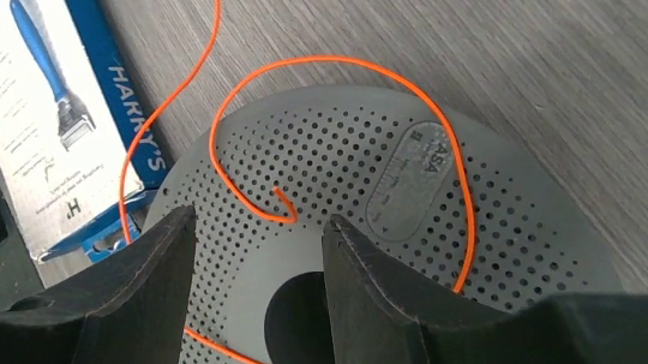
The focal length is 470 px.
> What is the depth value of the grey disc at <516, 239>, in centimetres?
14.8 centimeters
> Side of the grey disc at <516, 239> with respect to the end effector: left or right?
right
